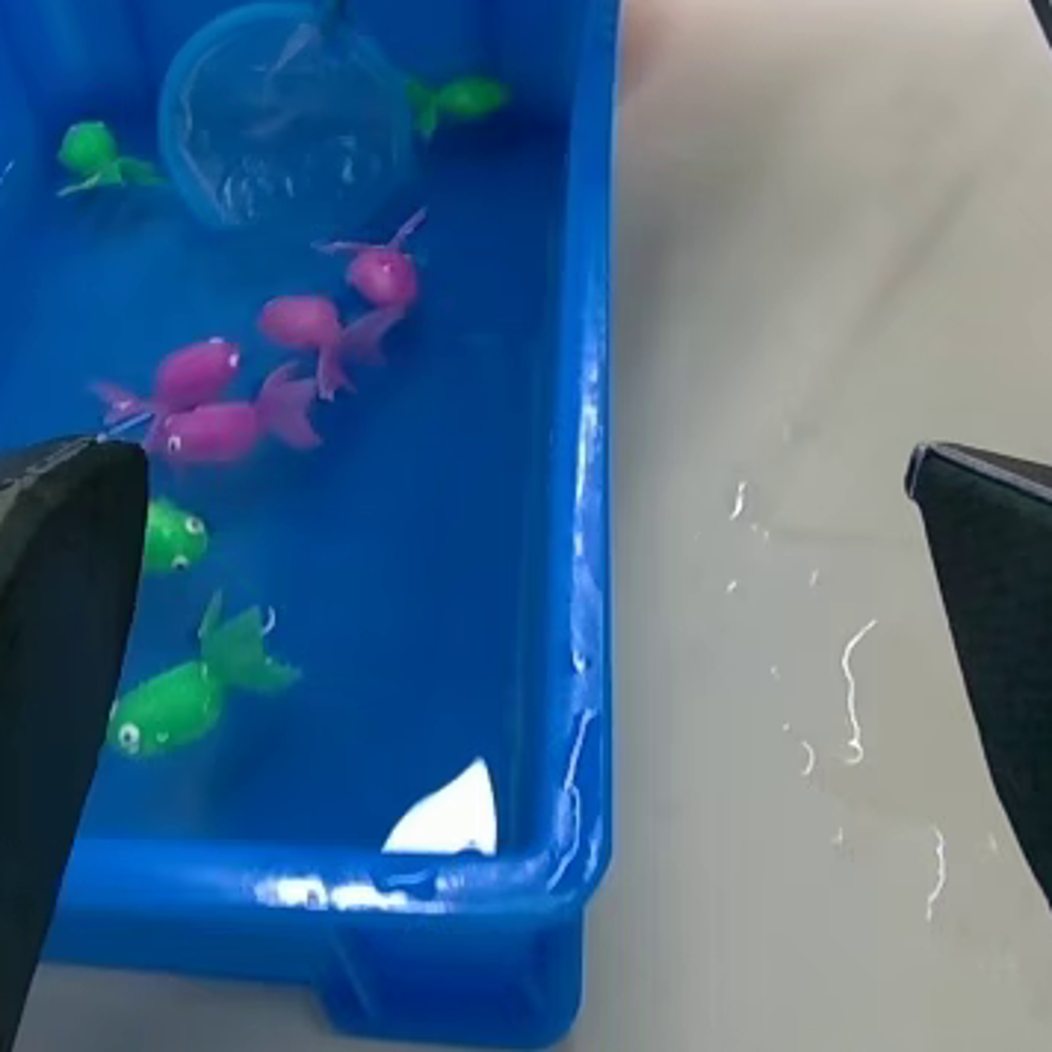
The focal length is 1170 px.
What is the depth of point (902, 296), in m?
0.340
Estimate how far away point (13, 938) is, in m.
0.069
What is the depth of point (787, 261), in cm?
35.1
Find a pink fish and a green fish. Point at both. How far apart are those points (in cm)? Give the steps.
Pink fish: at (226, 429), depth ≈ 27.5 cm
Green fish: at (477, 96), depth ≈ 36.0 cm
Gap in the image plane ≈ 11.7 cm
Depth gap = 36.0 - 27.5 = 8.5 cm
Total distance = √(gap in the image plane² + depth gap²) = √(11.7² + 8.5²) = 14.5 cm
